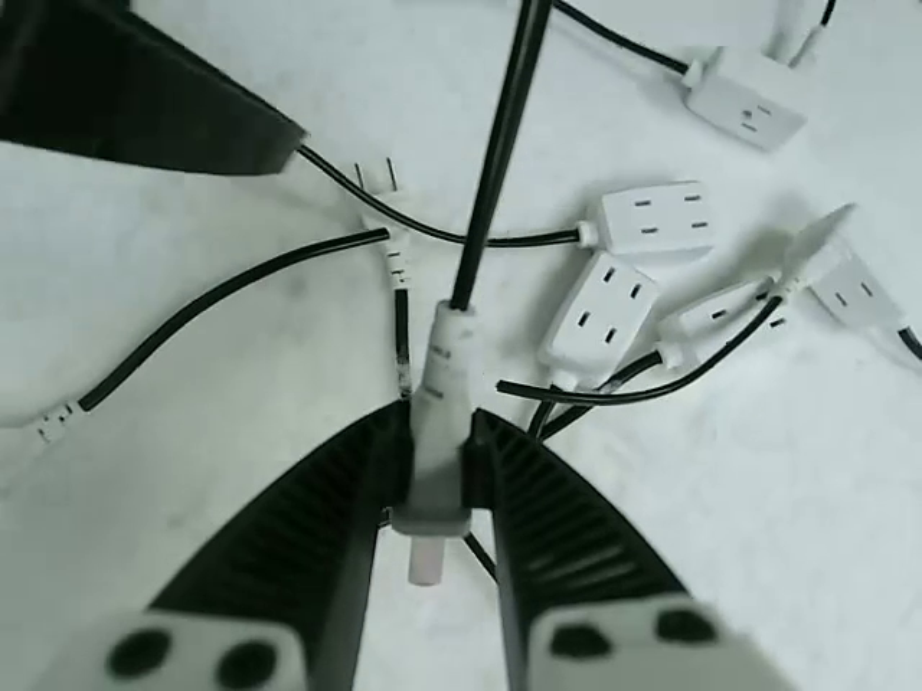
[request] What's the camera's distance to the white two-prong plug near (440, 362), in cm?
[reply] I'd say 12.1 centimetres.
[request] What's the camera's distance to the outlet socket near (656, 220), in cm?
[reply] I'd say 26.9 centimetres.
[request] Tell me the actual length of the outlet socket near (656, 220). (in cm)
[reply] It's about 5.1 centimetres long.
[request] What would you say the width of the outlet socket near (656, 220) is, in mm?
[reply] Best guess: 30 millimetres.
